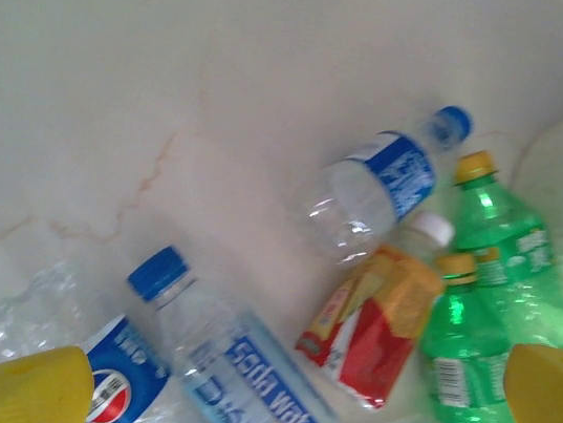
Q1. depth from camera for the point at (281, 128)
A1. Roughly 11.8 in

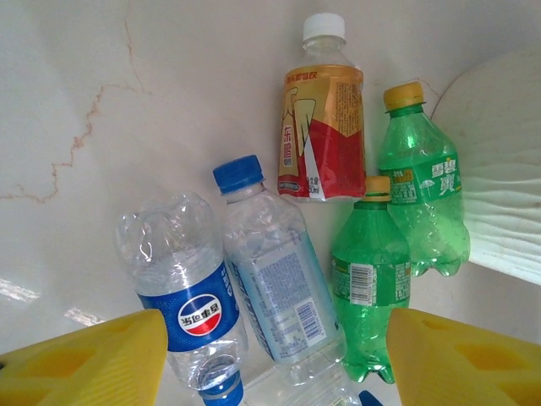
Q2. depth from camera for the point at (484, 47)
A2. Roughly 13.4 in

